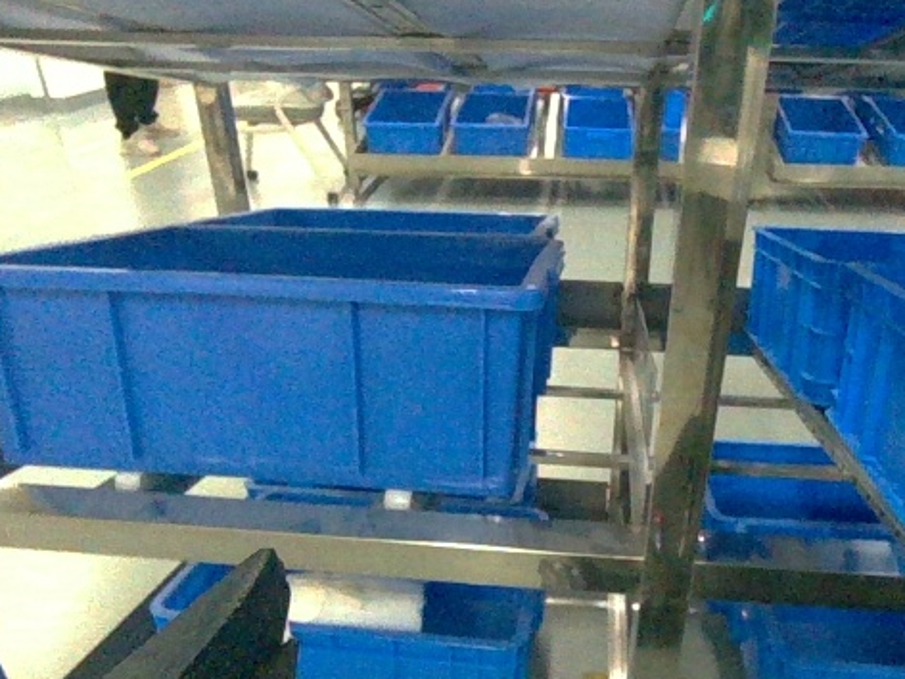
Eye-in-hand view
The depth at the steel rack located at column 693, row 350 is 19 inches.
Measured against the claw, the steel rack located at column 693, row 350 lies right.
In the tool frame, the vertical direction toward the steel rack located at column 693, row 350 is down.
